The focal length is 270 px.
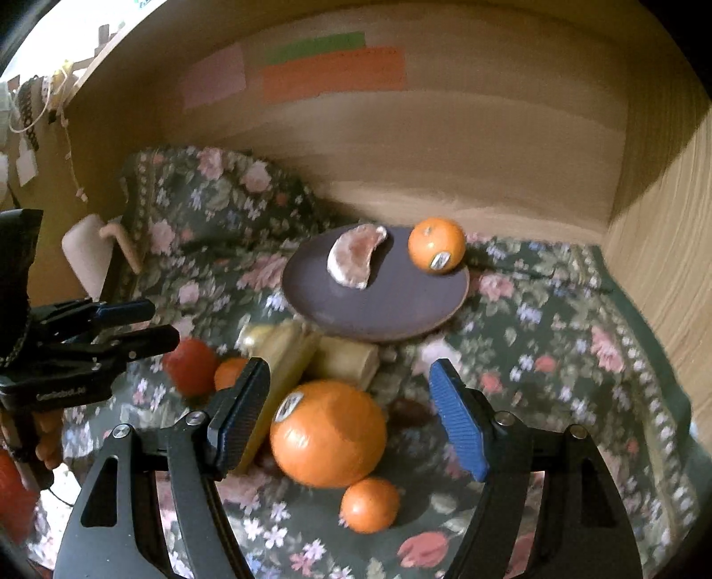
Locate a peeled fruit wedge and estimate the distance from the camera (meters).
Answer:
(356,261), 0.291 meters

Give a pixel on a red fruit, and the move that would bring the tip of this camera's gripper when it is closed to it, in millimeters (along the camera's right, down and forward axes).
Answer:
[189, 365], offset (-121, 17, 50)

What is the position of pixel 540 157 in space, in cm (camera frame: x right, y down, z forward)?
(24.4, -17.5, 25.4)

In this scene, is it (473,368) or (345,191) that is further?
(345,191)

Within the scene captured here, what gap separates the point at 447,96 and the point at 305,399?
1.137ft

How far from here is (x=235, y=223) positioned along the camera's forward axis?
1.097ft

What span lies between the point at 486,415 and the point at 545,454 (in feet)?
0.077

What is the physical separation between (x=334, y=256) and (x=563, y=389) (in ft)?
0.836

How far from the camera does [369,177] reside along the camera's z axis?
361 mm

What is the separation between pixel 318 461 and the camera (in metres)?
0.116

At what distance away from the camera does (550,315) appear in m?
0.227

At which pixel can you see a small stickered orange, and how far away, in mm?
(437, 250), 255 mm

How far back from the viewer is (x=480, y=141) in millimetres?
275

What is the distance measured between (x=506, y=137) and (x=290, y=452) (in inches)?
14.95

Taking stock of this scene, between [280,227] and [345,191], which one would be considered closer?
[280,227]

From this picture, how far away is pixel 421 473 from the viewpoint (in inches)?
5.54

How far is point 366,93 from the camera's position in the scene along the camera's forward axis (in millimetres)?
281

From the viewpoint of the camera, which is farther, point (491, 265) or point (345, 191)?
point (345, 191)

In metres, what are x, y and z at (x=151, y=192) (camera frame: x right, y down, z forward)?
(-0.288, -0.151, 0.305)

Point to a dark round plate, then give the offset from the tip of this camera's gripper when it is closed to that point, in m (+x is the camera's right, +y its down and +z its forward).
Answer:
[401, 307], offset (0.048, -0.025, 0.125)

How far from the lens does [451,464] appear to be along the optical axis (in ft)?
0.462
